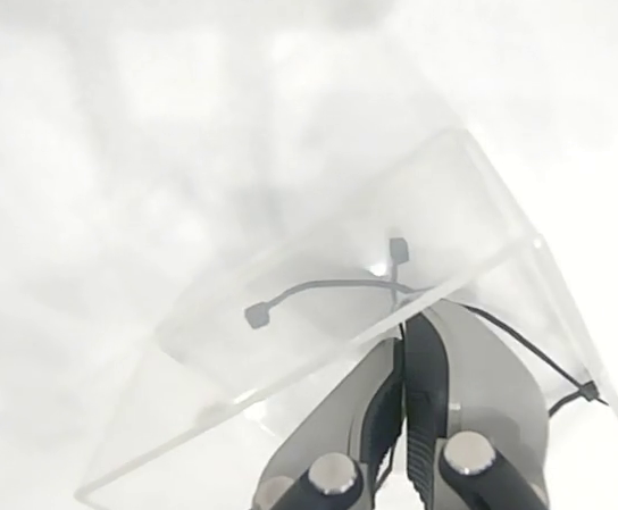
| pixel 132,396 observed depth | 14.2cm |
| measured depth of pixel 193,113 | 10.2cm |
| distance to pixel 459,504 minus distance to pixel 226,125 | -3.0cm |
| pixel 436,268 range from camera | 11.5cm |
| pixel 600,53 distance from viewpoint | 9.0cm |
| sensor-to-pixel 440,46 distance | 9.2cm |
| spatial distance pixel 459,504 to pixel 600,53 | 8.4cm |
